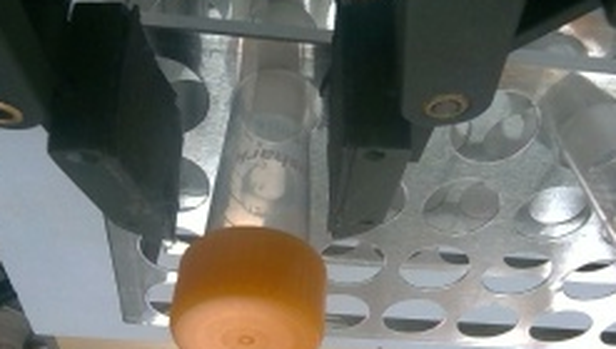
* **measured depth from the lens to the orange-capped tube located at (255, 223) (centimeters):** 7.4
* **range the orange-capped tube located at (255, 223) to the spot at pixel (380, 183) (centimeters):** 2.1
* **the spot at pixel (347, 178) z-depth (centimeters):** 8.2
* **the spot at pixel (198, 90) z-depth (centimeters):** 10.4
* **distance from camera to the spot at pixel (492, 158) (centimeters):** 12.1
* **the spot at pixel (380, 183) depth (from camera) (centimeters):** 8.3
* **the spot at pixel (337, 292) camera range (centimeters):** 15.5
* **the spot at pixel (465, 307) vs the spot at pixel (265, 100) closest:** spot at pixel (265, 100)
